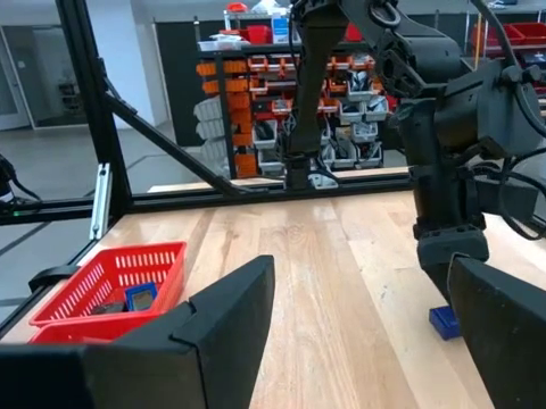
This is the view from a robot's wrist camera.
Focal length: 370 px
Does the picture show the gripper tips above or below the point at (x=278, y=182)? below
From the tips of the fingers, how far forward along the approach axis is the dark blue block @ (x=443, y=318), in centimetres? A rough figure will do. about 22 centimetres
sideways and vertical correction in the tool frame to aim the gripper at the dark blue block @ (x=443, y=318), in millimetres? right: 112 millimetres, then down: 188 millimetres
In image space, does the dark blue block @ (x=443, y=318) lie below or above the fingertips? below
